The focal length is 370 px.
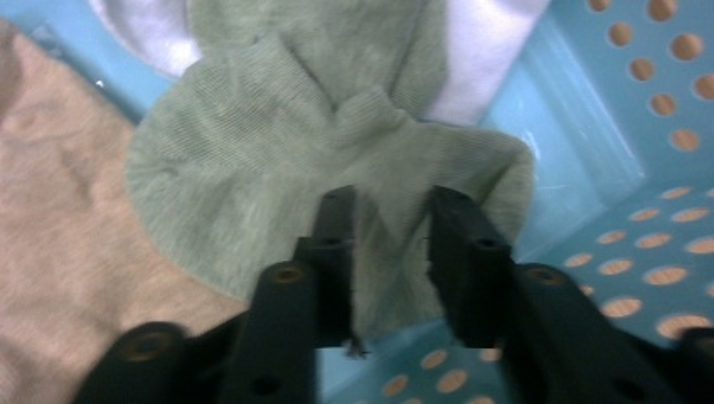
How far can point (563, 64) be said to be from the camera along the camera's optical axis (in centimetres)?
15.1

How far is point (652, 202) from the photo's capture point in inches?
5.18

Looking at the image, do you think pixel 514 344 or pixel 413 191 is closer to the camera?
pixel 514 344

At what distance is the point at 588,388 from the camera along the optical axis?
45 millimetres

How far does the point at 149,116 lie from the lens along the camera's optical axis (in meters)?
0.106

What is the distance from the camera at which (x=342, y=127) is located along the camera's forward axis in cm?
10.9

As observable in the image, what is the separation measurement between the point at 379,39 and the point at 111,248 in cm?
10.8

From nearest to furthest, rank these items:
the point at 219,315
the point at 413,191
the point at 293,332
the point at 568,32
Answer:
1. the point at 293,332
2. the point at 413,191
3. the point at 219,315
4. the point at 568,32

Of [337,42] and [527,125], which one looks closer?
[337,42]

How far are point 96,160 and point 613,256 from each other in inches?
6.65

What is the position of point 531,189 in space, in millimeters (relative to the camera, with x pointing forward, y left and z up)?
(103, -50, 3)

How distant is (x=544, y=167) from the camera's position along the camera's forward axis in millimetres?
148

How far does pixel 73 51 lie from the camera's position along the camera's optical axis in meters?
0.134

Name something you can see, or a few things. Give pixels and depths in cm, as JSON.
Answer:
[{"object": "green sock", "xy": [320, 159], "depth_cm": 11.1}]

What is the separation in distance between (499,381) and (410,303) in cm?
3.8

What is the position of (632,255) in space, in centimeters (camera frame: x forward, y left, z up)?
(11.0, -8.4, -1.6)

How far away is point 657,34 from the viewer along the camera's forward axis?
12.2 centimetres

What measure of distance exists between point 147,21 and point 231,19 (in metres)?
0.027
